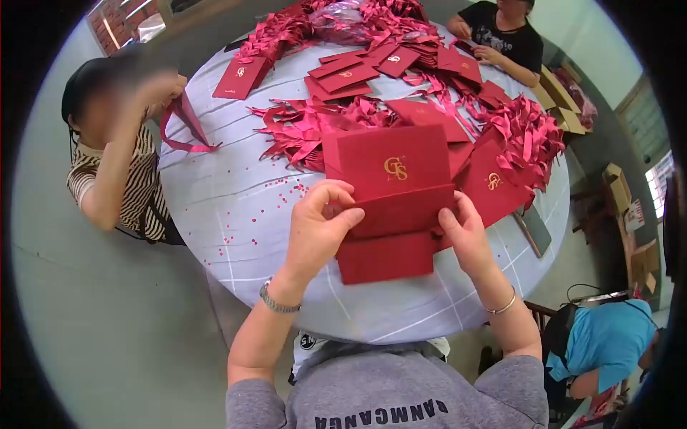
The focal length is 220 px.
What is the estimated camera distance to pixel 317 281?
13.31 inches

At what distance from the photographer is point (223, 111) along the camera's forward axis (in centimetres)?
44.4

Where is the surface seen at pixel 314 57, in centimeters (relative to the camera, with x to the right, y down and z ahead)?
(-10.0, -51.5, 51.7)

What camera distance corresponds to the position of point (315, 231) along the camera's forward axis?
0.767ft

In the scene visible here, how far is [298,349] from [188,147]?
56.3 centimetres

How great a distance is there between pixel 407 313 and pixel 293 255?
212 millimetres

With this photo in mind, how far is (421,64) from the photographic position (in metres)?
0.481

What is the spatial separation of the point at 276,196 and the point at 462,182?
0.356 metres

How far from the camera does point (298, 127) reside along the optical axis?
1.386 feet

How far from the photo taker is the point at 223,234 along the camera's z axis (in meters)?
0.354

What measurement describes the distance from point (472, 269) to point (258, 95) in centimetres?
59.8

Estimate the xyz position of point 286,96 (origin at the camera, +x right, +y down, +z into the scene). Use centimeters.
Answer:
(-15.0, -31.8, 45.7)

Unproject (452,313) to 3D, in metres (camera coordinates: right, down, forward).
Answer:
(0.180, 0.150, 0.322)

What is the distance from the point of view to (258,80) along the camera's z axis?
46.1cm

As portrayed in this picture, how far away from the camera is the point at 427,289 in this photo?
33.5cm

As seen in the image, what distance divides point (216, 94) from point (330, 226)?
57.7cm

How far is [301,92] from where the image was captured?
0.463 metres

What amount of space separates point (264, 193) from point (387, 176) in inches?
9.03
